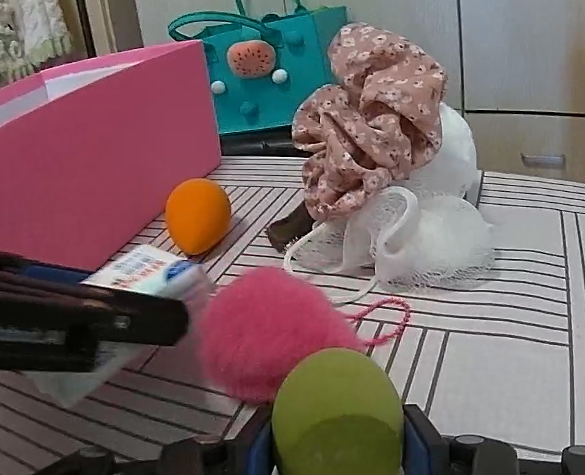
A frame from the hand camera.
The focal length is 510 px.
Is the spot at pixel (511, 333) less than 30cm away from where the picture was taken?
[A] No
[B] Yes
[B]
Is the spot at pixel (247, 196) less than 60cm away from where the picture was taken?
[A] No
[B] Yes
[B]
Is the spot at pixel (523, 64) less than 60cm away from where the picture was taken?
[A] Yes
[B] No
[B]
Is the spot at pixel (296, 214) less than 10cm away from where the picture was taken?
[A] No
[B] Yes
[A]
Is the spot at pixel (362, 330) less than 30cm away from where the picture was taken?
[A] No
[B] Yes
[B]
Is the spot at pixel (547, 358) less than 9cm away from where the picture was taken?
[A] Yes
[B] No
[B]
